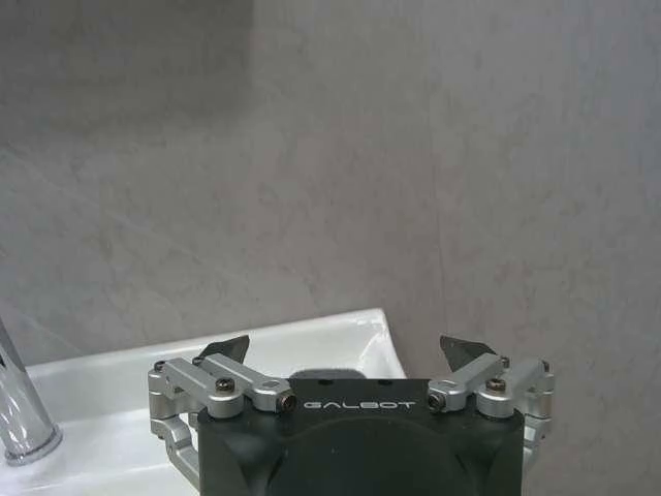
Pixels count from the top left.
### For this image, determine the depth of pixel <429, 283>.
It's about 49.5cm away.

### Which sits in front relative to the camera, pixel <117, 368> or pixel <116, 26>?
Pixel <116, 26>, I think.

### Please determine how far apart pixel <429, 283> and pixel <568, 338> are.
Looks like 21.6cm.

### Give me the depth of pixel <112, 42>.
I'd say 39.9cm.

